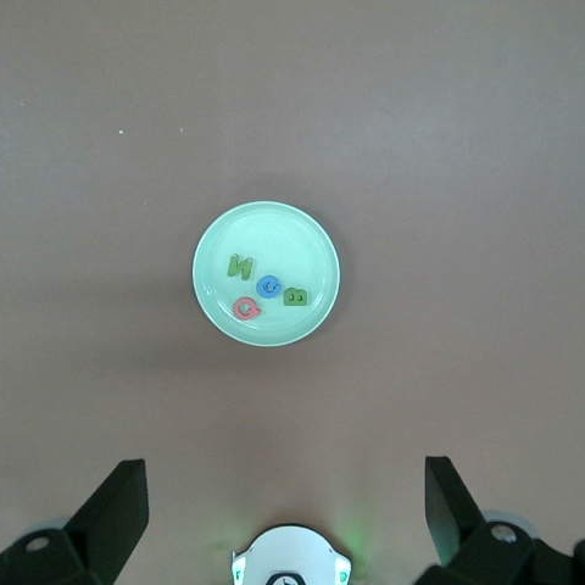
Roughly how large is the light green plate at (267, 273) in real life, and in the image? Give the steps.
True size ≈ 19.9 cm
Edge pixels: (193, 274), (339, 274)
Size in the image = 339 − 193 = 146 px
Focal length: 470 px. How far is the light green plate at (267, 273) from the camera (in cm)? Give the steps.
Distance from the camera = focal length × true size / size in the image = 470 × 19.9 / 146 = 64.1 cm
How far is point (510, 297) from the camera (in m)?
0.665
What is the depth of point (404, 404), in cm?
69.9
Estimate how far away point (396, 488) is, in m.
0.726
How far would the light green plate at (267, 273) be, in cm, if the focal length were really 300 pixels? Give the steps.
Distance from the camera = focal length × true size / size in the image = 300 × 19.9 / 146 = 40.9 cm
